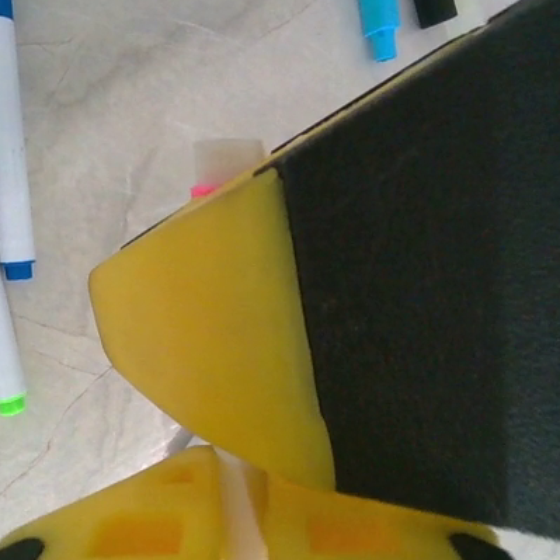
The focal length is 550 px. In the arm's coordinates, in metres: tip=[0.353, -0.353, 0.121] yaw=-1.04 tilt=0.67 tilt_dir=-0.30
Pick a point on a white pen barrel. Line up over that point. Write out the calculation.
White pen barrel: pixel (240, 549)
Going straight down, the gripper lands at: (86, 374)
Gap right in the image ≈ -0.007 m (measured parallel to the ground, though from here the point appears right of the landing spot)
Gap up in the image ≈ -0.005 m
Image right, in the arm's axes = (cos(yaw), sin(yaw)) = (cos(-1.04), sin(-1.04)) = (0.506, -0.862)
Image up, in the arm's axes = (-sin(yaw), cos(yaw)) = (0.862, 0.506)
Move = gap right * image right + gap up * image up = -0.007 * (0.506, -0.862) + (-0.005) * (0.862, 0.506) = (-0.008, 0.004) m
Target = tip + move = (0.353, -0.353) + (-0.008, 0.004) = (0.345, -0.349) m
Distance to move = sqrt((-0.008)^2 + 0.004^2) = 0.009 m
Lined up to begin with (within 0.02 m)? 0.009 < 0.02, so yes
